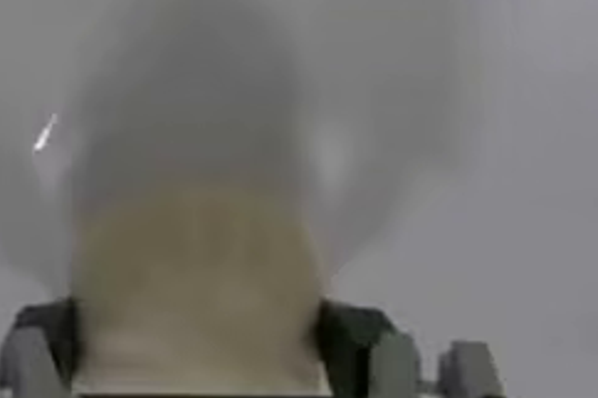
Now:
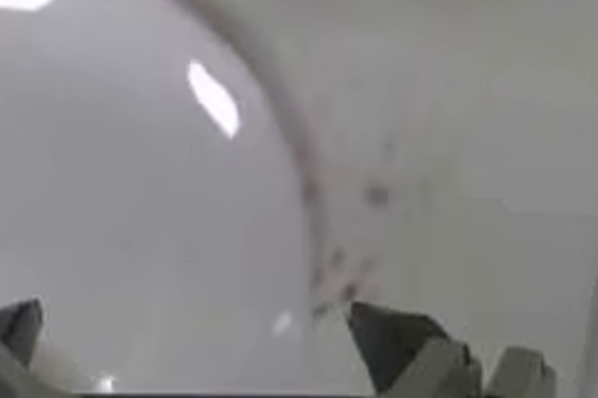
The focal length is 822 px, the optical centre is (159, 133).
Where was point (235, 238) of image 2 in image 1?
out of view
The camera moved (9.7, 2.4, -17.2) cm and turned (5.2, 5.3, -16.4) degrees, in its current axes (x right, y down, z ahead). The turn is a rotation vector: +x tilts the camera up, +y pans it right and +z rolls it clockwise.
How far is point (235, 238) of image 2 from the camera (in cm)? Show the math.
In image 1: out of view, so can't triangulate
Depth ~ 43.0 cm
